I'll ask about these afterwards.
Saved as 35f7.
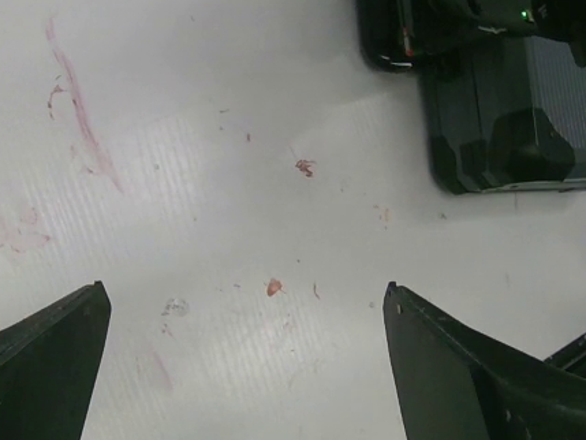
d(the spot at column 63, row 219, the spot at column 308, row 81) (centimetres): 20.4
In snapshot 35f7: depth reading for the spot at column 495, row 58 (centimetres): 39.6
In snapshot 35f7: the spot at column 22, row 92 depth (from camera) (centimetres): 30.7
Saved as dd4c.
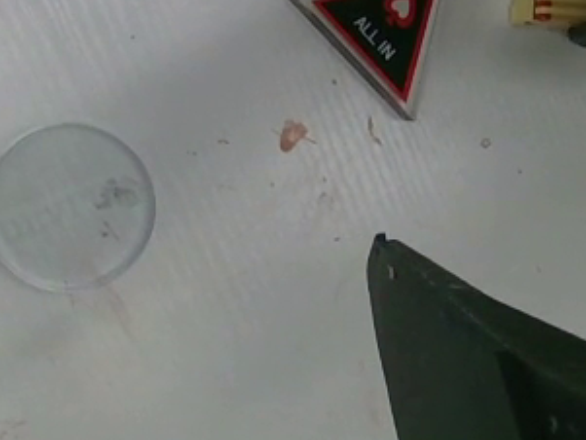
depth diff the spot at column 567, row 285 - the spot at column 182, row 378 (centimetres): 5.1
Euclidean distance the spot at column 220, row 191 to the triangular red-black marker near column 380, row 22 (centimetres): 9.1
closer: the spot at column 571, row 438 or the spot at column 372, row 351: spot at column 571, row 438
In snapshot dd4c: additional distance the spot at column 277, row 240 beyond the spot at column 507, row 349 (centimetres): 21.4
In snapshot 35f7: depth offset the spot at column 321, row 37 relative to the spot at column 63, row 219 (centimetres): 10.7
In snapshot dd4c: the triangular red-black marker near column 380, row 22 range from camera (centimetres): 30.2
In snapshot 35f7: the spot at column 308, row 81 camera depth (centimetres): 40.7
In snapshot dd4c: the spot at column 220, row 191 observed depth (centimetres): 29.8
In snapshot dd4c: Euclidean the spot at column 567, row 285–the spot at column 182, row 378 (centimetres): 17.5
